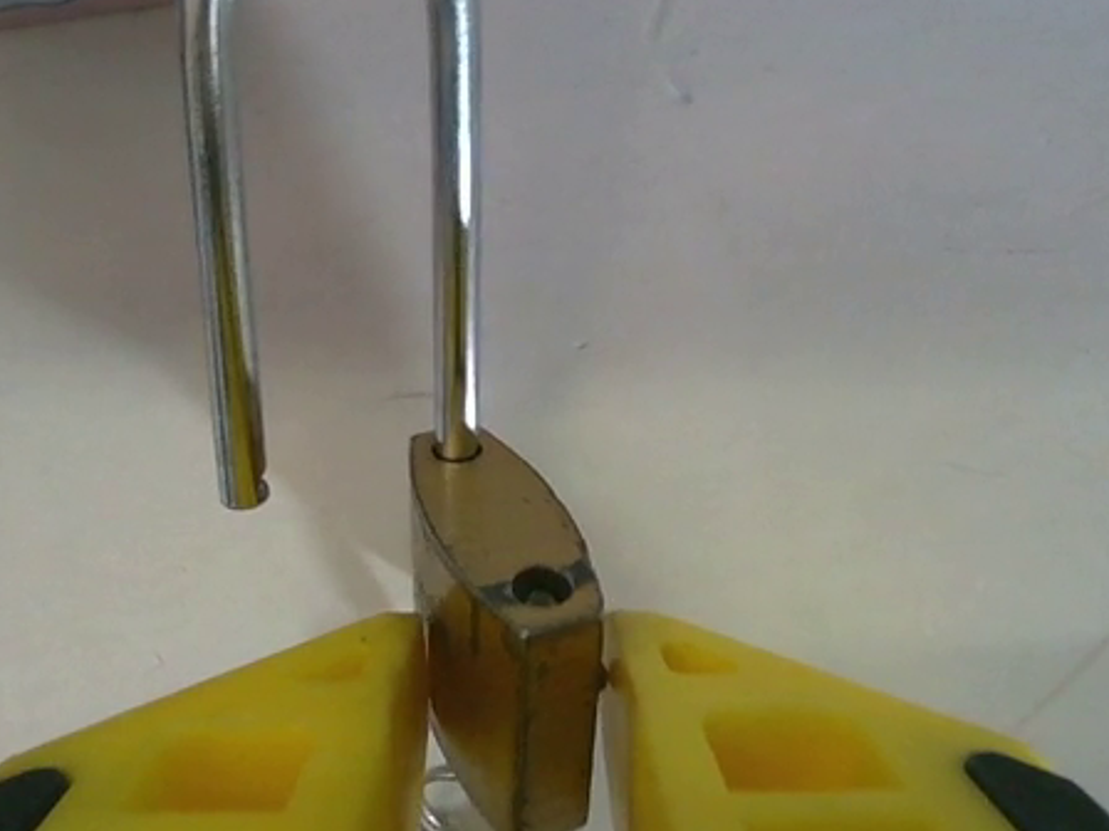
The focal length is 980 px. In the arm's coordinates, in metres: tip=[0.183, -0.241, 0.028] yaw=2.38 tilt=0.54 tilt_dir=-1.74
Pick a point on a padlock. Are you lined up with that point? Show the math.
Padlock: at (501, 612)
Where the gripper would land: (512, 662)
Gap right in the picture ~ 0.004 m
Gap up in the picture ~ 0.009 m
Picture right, in the arm's axes = (cos(yaw), sin(yaw)) = (cos(2.38), sin(2.38)) = (-0.724, 0.690)
Picture up, in the arm's axes = (-sin(yaw), cos(yaw)) = (-0.690, -0.724)
Move = gap right * picture right + gap up * picture up = 0.004 * (-0.724, 0.690) + 0.009 * (-0.690, -0.724) = (-0.009, -0.004) m
Goal = tip + move = (0.183, -0.241) + (-0.009, -0.004) = (0.174, -0.245) m
Length of the move = sqrt((-0.009)**2 + (-0.004)**2) = 0.010 m
Lined up (within 0.02 m)? 0.010 < 0.02, so yes
